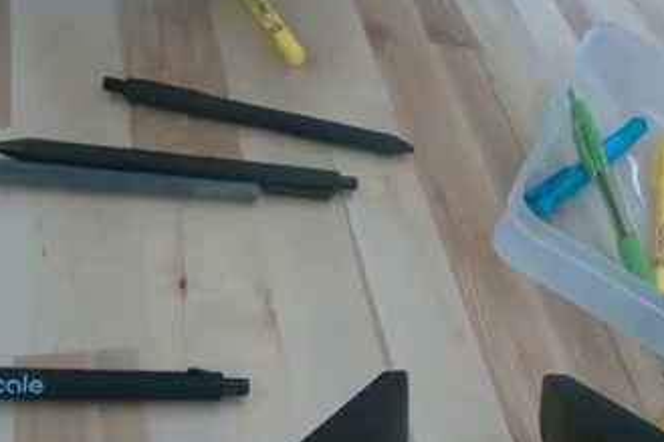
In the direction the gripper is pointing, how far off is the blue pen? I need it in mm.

Approximately 246 mm.

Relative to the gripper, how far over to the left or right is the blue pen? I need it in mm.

Probably 65 mm to the right.

